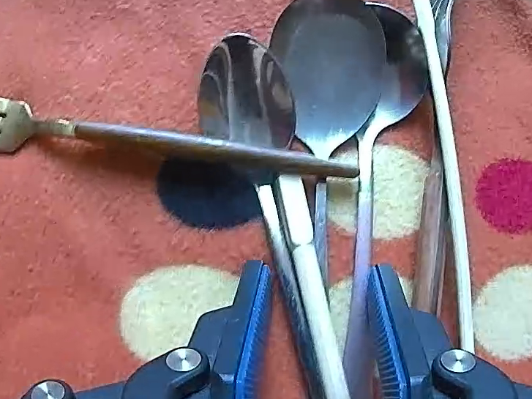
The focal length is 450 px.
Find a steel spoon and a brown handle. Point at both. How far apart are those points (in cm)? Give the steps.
Steel spoon: at (328, 50), depth ≈ 14.0 cm
Brown handle: at (170, 143), depth ≈ 12.6 cm
Gap across the image ≈ 5.5 cm
Depth gap = 14.0 − 12.6 = 1.4 cm
Total distance = √(gap across the image² + depth gap²) = √(5.5² + 1.4²) = 5.7 cm
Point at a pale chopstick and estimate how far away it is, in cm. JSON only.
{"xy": [426, 23], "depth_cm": 14.3}
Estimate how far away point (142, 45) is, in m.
0.14
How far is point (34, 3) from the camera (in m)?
0.14
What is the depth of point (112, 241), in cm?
12.1
